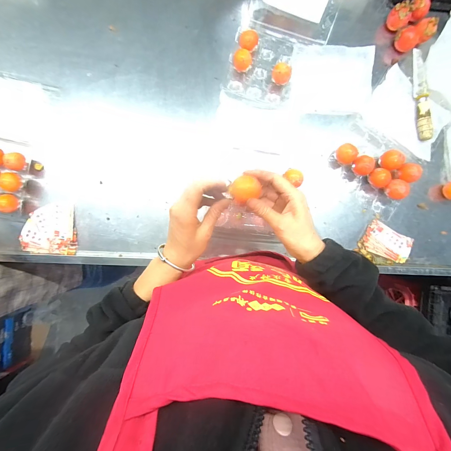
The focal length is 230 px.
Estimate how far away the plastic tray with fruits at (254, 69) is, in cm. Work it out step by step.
Edges: (271, 33), (254, 106)
Physical size parallel to the image plane ≈ 16.8 cm
Apparent size = √((271 − 254)² + (106 − 33)²) = 75 px
Depth = focal length × physical size ÷ apparent size = 230 × 16.8 ÷ 75 = 51.5 cm
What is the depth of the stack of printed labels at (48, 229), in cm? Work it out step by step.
Edges: (18, 236), (77, 236)
Physical size parallel to the image plane ≈ 13.4 cm
Apparent size = 77 − 18 = 59 px
Depth = focal length × physical size ÷ apparent size = 230 × 13.4 ÷ 59 = 52.2 cm
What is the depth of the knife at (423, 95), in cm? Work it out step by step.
Edges: (417, 48), (425, 141)
Physical size parallel to the image plane ≈ 21.1 cm
Apparent size = √((425 − 417)² + (141 − 48)²) = 93 px
Depth = focal length × physical size ÷ apparent size = 230 × 21.1 ÷ 93 = 52.2 cm
